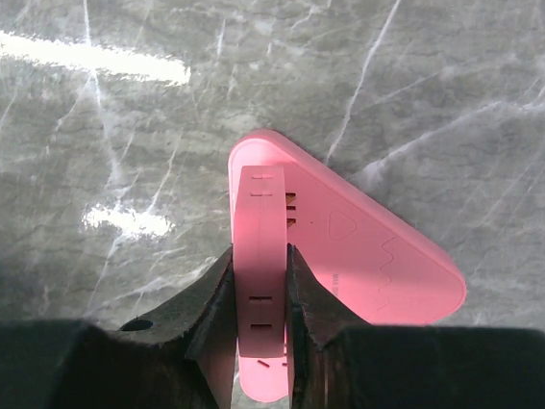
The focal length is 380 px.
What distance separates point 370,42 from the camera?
0.195 m

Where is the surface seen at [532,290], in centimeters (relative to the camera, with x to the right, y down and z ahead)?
(17.1, 5.6, 24.4)

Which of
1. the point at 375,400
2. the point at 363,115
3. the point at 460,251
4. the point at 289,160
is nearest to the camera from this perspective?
the point at 375,400

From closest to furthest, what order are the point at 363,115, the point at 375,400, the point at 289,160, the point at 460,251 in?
the point at 375,400 < the point at 289,160 < the point at 363,115 < the point at 460,251

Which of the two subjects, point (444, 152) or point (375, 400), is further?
point (444, 152)

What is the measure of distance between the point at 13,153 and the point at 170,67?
9.5 centimetres

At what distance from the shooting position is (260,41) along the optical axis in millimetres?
192

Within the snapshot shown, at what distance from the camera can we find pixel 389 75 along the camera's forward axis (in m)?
0.200

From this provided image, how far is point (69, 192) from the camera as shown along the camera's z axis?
20.7 cm

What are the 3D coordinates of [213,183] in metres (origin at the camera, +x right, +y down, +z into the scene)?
(-0.032, -0.012, 0.210)

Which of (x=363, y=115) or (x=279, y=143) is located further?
(x=363, y=115)

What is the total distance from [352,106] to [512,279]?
156 millimetres

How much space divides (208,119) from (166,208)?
0.055 meters

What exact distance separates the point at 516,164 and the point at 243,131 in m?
0.160

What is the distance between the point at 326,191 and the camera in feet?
0.580

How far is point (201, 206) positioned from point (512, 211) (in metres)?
0.187

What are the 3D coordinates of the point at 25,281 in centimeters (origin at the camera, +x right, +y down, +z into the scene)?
(-14.5, 4.5, 22.0)

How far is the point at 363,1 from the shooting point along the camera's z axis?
18.9cm

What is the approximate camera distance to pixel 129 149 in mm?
203

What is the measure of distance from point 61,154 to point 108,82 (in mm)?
47

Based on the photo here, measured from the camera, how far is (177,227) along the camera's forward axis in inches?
8.52

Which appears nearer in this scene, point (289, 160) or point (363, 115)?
point (289, 160)

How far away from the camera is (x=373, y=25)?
19.2cm
